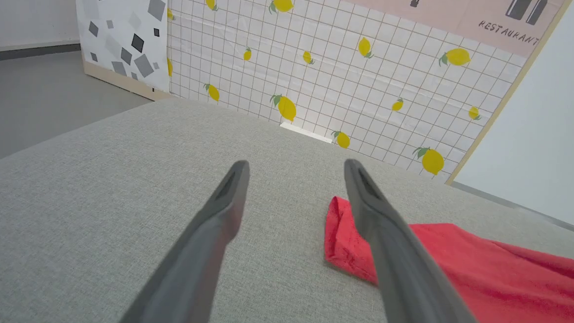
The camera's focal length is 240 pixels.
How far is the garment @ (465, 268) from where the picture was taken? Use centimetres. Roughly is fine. 25 cm
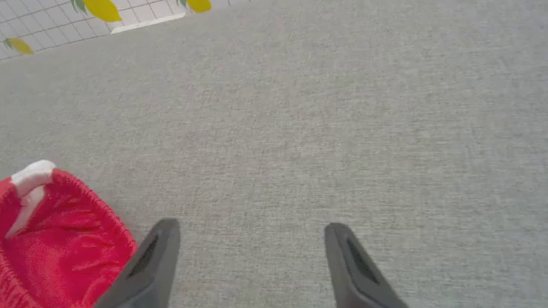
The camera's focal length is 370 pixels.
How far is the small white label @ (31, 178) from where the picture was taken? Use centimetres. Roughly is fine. 18 cm
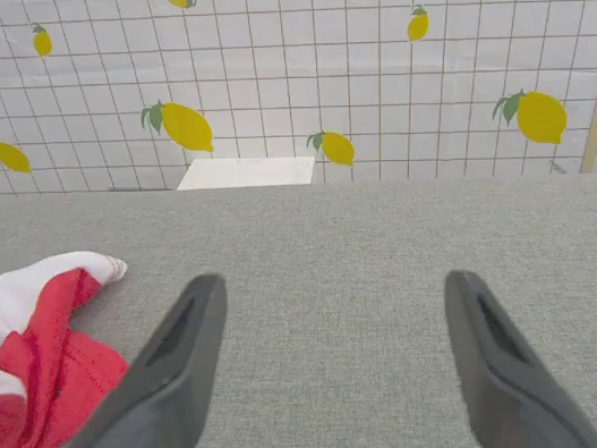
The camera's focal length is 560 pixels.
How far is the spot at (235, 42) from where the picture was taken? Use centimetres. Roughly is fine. 84 cm
